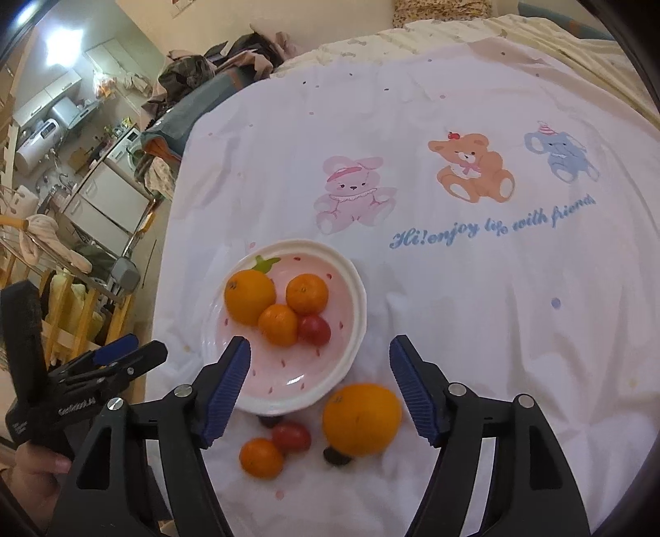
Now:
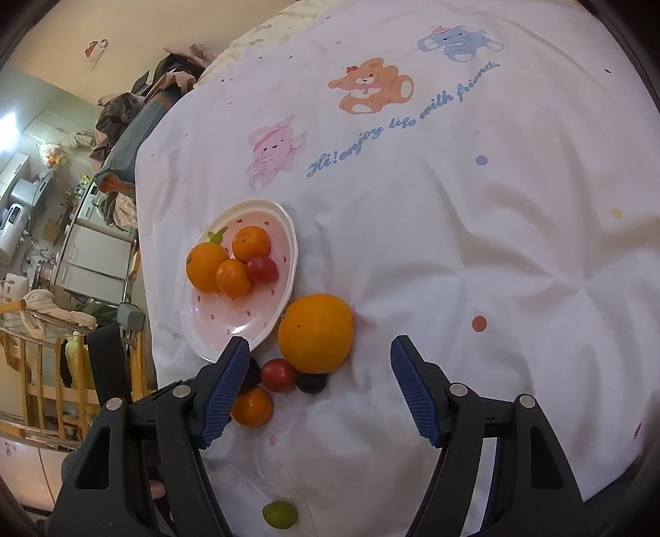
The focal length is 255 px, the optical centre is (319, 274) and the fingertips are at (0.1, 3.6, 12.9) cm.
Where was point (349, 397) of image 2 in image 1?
[372, 479]
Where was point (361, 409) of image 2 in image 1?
[382, 493]
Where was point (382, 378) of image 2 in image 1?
[410, 474]
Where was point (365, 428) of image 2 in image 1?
[381, 511]
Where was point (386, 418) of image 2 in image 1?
[402, 505]
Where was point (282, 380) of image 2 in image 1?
[303, 444]
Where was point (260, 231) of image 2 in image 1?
[320, 284]
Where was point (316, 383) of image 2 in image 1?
[340, 457]
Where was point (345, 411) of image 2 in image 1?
[364, 490]
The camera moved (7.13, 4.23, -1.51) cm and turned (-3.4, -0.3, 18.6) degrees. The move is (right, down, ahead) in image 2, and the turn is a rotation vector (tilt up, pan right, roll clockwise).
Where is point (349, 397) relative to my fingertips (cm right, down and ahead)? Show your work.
Match in image 1: (372, 479)
Lens distortion: too large to triangulate
Depth ≈ 17.7 cm
Right of the camera ≈ 2.3 cm
Down from the camera ≈ 9.3 cm
Offset = (right, down, depth) − fingertips = (2.3, 9.3, 17.7) − (0.1, 3.6, 12.9) = (2.2, 5.7, 4.8) cm
Is that point where the fingertips would close? no
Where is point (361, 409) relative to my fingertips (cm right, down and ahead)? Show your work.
Match in image 1: (382, 493)
Lens distortion: too large to triangulate
Depth ≈ 16.6 cm
Right of the camera ≈ 3.1 cm
Down from the camera ≈ 9.9 cm
Offset = (right, down, depth) − fingertips = (3.1, 9.9, 16.6) − (0.1, 3.6, 12.9) = (3.0, 6.3, 3.7) cm
Is that point where the fingertips would close? no
